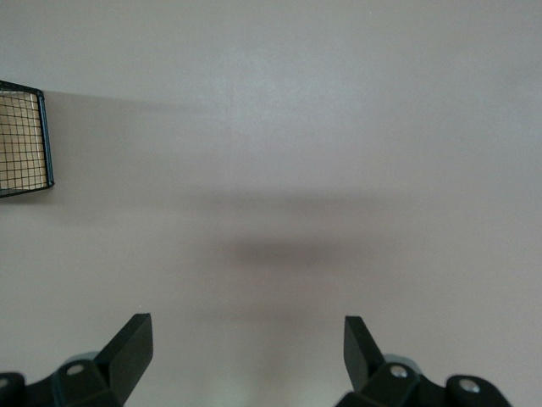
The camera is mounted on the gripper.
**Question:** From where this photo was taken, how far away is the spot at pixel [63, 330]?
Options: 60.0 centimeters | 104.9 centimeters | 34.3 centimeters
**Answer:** 60.0 centimeters

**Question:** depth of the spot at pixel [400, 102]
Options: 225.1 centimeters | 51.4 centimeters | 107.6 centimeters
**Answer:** 51.4 centimeters

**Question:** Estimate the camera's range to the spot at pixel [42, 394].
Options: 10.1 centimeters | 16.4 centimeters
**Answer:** 10.1 centimeters

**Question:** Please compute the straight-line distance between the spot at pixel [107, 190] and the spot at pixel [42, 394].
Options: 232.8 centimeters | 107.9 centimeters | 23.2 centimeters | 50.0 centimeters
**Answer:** 50.0 centimeters

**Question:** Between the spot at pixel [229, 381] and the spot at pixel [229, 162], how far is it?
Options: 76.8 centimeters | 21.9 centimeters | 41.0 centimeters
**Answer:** 41.0 centimeters

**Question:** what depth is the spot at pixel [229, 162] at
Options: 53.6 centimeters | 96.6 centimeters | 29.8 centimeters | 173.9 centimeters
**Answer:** 53.6 centimeters

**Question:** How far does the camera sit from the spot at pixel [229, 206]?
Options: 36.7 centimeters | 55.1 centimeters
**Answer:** 55.1 centimeters

